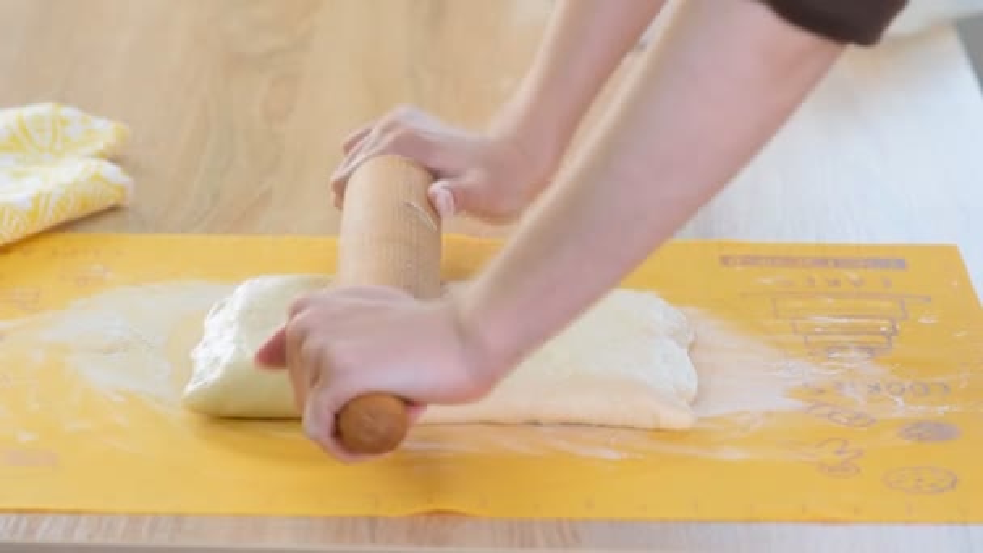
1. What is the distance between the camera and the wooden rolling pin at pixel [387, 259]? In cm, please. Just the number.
137.7
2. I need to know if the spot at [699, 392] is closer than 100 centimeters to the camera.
no
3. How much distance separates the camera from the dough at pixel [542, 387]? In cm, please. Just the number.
139.2
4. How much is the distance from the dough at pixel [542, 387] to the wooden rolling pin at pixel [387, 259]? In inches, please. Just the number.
5.0
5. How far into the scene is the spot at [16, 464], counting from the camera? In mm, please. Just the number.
1363
